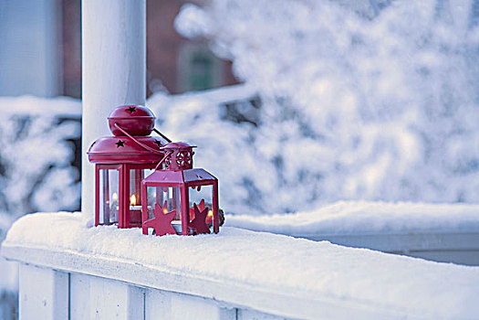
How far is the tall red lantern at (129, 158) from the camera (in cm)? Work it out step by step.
Edges: (125, 104), (125, 228)
True size ≈ 21.5 cm
Size in pixels = 228 - 104 = 124 px
Focal length ≈ 1650 px
Depth = focal length * true size / size in pixels = 1650 * 21.5 / 124 = 286.1 cm
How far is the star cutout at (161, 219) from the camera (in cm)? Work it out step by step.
Edges: (142, 228), (174, 228)
True size ≈ 5.3 cm
Size in pixels = 174 - 142 = 32 px
Depth = focal length * true size / size in pixels = 1650 * 5.3 / 32 = 273.3 cm
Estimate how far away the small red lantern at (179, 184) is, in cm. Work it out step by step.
Edges: (180, 141), (180, 234)
True size ≈ 15.7 cm
Size in pixels = 234 - 141 = 93 px
Depth = focal length * true size / size in pixels = 1650 * 15.7 / 93 = 278.5 cm
